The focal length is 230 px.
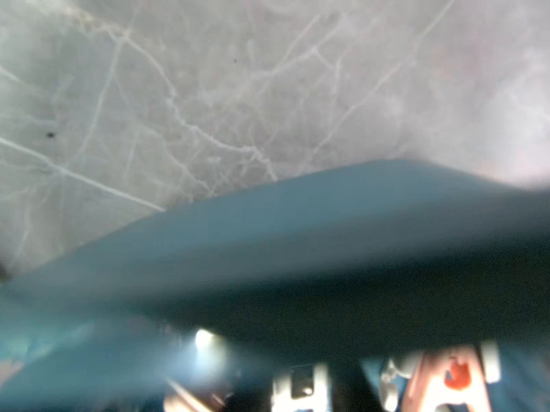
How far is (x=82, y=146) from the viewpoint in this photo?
0.273 feet

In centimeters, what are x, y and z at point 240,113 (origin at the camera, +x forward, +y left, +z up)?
(7.0, 1.0, 2.6)

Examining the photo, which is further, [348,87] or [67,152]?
[67,152]

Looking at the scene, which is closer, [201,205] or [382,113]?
[382,113]

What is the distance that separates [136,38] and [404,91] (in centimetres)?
7.7

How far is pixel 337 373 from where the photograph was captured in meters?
0.077

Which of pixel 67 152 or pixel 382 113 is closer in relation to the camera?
pixel 382 113

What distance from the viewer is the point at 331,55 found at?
2.40 inches

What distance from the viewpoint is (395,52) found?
5.8 cm

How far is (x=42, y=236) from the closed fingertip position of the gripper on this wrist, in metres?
0.107

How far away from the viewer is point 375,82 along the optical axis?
6.1 cm

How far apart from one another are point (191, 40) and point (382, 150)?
62 mm

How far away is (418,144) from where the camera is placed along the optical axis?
6.4 centimetres

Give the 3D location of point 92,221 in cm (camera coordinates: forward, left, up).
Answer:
(9.4, 6.8, -0.5)

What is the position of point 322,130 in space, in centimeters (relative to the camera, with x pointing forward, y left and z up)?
(6.8, -1.5, 2.1)

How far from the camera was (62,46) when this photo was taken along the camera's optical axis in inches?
2.88

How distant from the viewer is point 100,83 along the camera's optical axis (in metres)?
0.075

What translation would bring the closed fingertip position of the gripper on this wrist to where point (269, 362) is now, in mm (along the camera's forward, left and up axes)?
(-14, 11, -2)

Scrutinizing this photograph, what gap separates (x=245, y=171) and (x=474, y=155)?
69 millimetres

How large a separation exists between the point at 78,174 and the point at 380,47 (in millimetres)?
105

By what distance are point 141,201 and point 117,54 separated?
0.140 ft

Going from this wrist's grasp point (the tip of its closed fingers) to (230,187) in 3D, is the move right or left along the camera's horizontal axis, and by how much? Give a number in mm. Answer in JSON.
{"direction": "left", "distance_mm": 24}

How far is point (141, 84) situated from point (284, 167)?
0.048 metres

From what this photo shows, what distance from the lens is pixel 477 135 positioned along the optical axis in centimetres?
6.1
